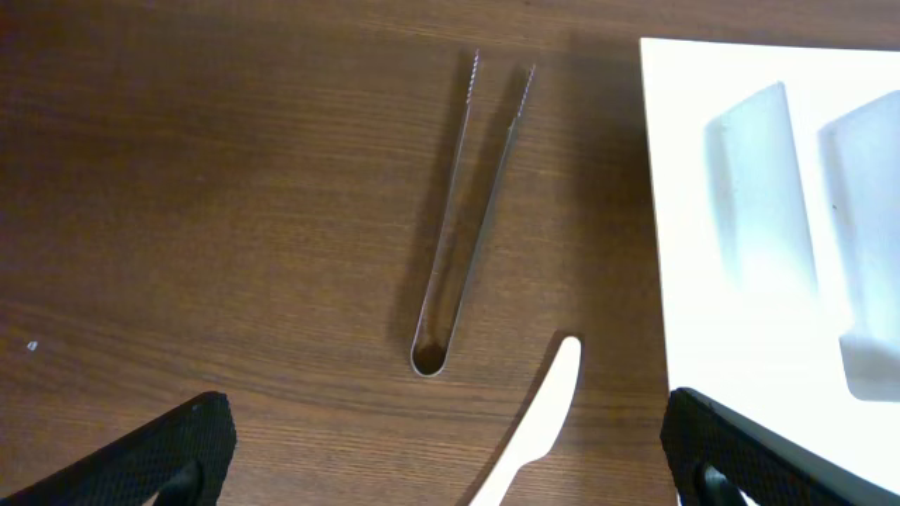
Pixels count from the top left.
[request] Is the thin metal utensil at x=429, y=371 less than 20 inches from where the fingers end?
[reply] yes
[request] How far to the left or right of where the gripper is pointing is the pale plastic knife at x=539, y=429 in inches?
[reply] 2.1 inches to the right
[request] Going 3 inches along the direction the fingers point: short of the pale plastic knife at x=539, y=429 still?
[reply] yes
[request] In the gripper's own coordinates, how far up or down is the pale plastic knife at x=539, y=429 from its approach axis in inches?
[reply] 5.6 inches down
